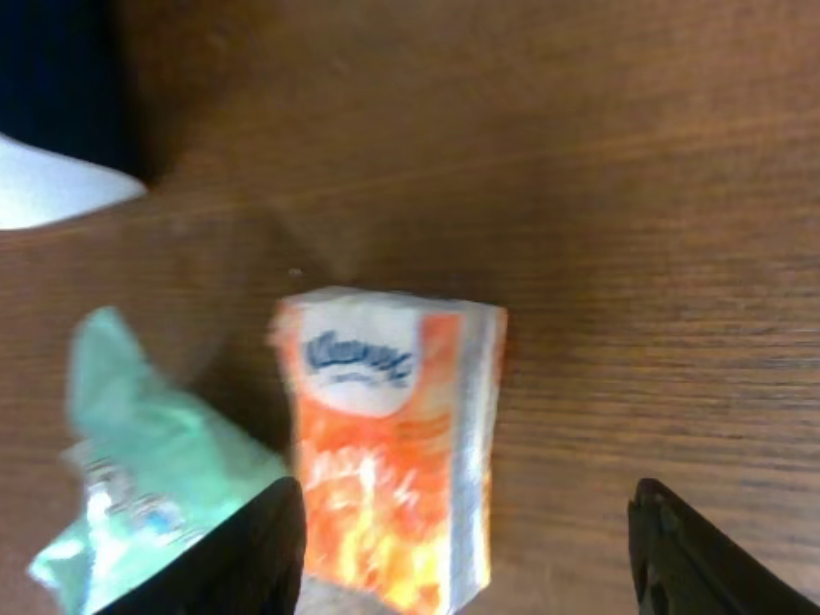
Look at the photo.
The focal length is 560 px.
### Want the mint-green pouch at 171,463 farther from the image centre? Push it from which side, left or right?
right

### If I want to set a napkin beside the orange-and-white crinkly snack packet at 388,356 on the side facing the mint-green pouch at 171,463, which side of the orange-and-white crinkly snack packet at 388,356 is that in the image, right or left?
left

